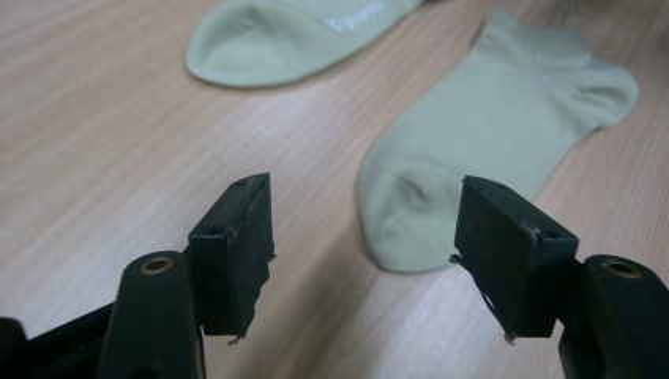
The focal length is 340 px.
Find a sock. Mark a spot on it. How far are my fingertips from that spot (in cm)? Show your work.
Where the fingertips would meet: at (365, 209), depth: about 11.2 cm
Sock: at (493, 127), depth: about 18.1 cm
Forward = object depth - fingertip depth = 18.1 - 11.2 = 6.9 cm
Right of the fingertips: about 7.4 cm
Down from the fingertips: about -3.9 cm
Straight-line distance = sqrt(forward^2 + right^2 + down^2) = sqrt(6.9^2 + 7.4^2 + (-3.9)^2) = 10.8 cm
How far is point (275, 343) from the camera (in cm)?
12.9
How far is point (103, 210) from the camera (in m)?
0.14
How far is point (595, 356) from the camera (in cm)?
6.1
